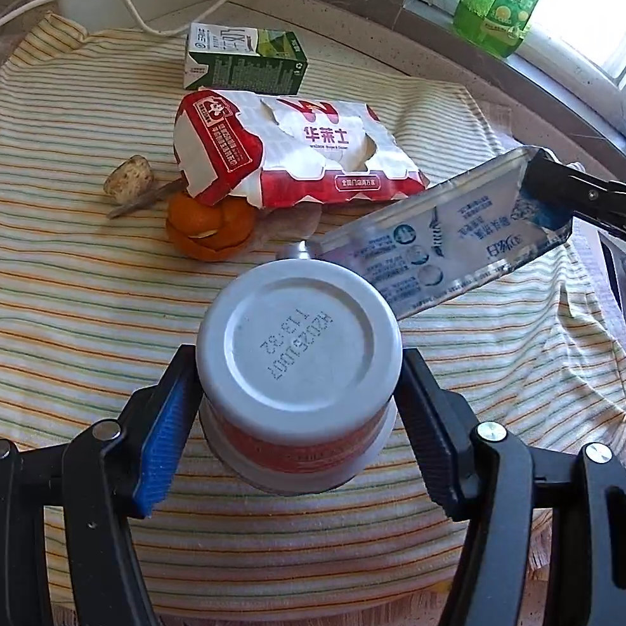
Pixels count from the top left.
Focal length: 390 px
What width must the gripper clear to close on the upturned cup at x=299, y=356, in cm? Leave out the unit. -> 5.1
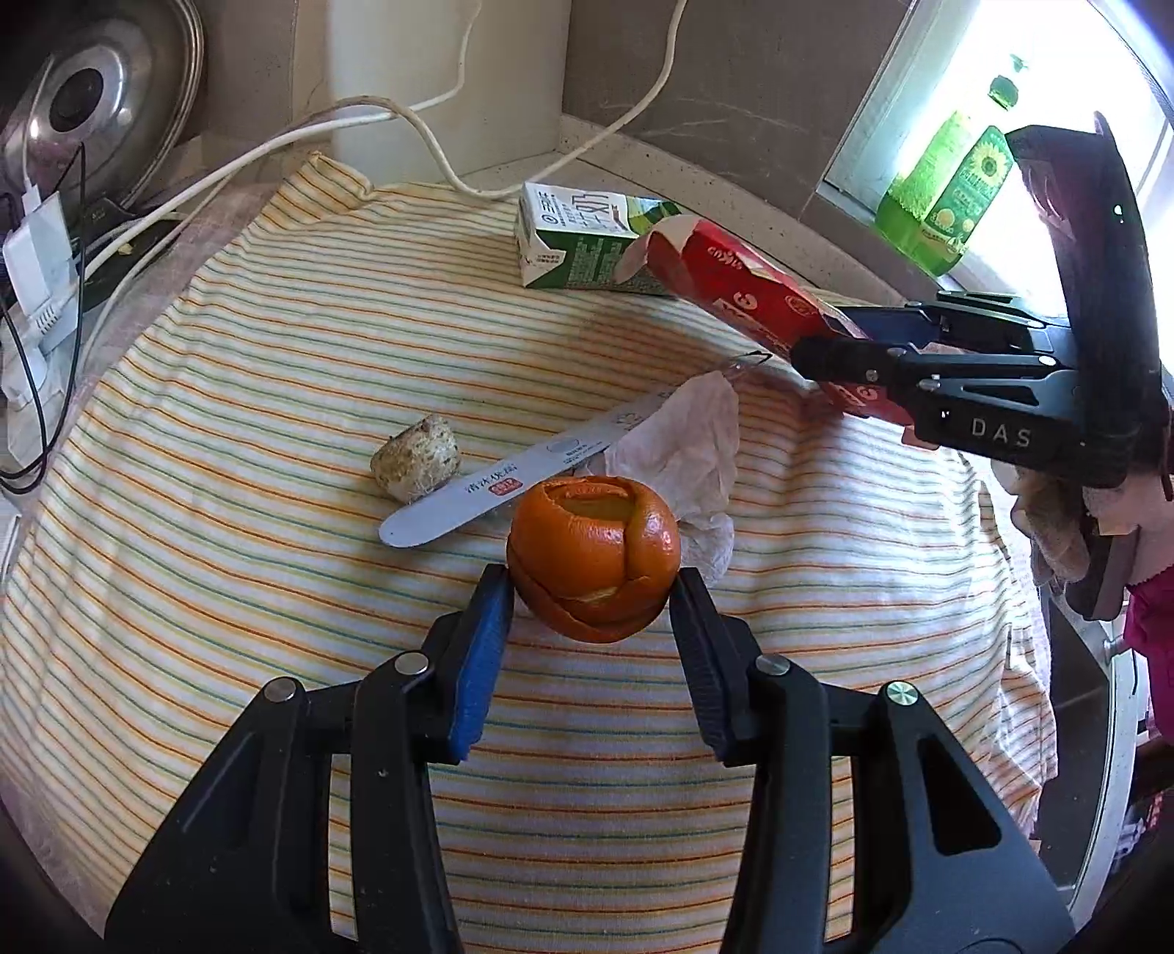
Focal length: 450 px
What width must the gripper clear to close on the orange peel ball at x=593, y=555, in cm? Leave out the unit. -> 4.4
